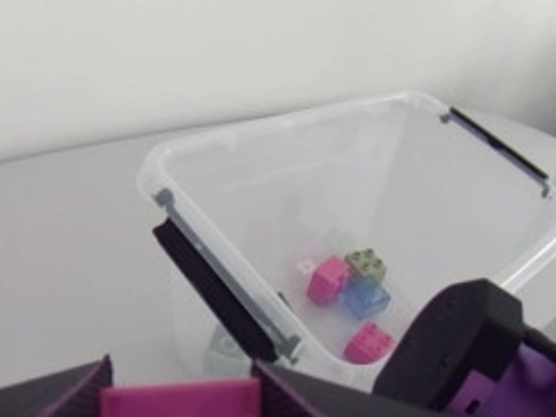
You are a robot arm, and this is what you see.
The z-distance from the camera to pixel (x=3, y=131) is 53 cm.
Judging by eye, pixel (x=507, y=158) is 40 cm from the camera.
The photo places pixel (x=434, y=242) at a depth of 47 cm.
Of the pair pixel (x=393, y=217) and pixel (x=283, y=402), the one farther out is pixel (x=393, y=217).
